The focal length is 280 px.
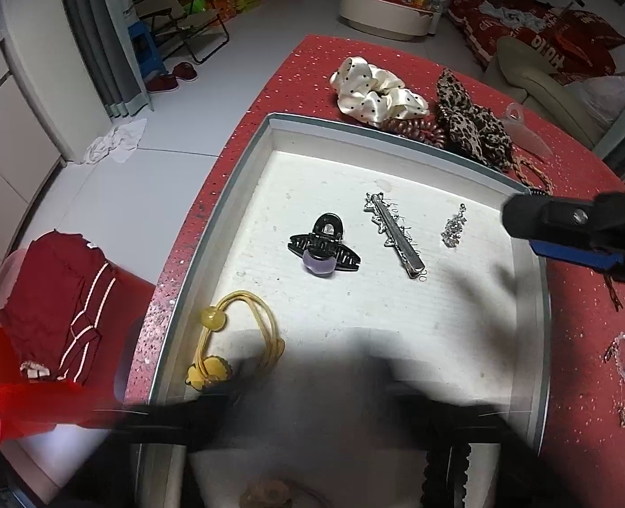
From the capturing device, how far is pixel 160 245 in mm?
780

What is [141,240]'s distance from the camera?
78.3 cm

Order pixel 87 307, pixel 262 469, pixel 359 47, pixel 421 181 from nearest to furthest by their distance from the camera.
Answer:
1. pixel 262 469
2. pixel 421 181
3. pixel 359 47
4. pixel 87 307

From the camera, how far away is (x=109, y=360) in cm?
38.8

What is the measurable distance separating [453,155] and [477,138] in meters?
0.060

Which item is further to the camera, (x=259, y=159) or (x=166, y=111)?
(x=166, y=111)

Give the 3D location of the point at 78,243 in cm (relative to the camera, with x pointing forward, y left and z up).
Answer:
(42.1, 48.9, 2.8)

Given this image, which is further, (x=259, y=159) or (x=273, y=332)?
(x=259, y=159)

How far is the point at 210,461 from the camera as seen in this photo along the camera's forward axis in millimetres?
111

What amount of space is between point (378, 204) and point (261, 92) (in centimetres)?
17.2

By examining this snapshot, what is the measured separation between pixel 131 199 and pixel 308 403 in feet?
3.341

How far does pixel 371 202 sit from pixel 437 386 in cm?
12.4

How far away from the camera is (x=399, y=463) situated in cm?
11.4

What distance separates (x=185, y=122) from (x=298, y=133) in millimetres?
1116

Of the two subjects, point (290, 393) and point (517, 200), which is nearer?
point (517, 200)

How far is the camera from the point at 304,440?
0.120m

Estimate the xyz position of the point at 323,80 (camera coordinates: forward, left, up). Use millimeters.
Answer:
(261, -12, 192)

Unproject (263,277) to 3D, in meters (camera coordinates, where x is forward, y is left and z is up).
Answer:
(0.158, 0.028, -0.013)

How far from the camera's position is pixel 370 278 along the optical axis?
160mm

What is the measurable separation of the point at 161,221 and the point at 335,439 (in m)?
0.888

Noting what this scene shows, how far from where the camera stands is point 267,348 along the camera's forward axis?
0.137 meters

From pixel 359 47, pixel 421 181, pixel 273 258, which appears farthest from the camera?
pixel 359 47

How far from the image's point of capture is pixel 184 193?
33.95 inches
